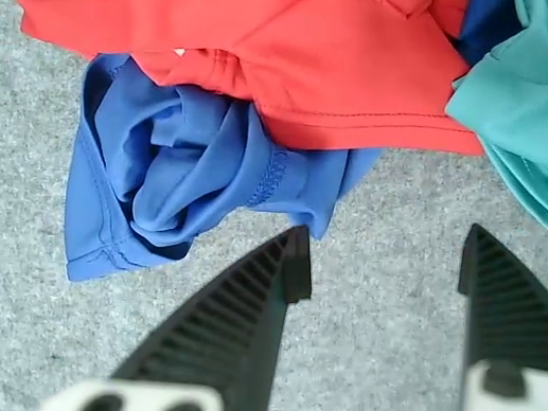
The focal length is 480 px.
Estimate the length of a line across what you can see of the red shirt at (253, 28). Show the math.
Actual size ≈ 19.8 cm
Endpoints: (22, 28), (459, 28)
Size in the image = 459 − 22 = 437 px
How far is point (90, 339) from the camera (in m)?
0.285
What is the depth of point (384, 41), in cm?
18.9
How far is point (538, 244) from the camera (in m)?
0.238
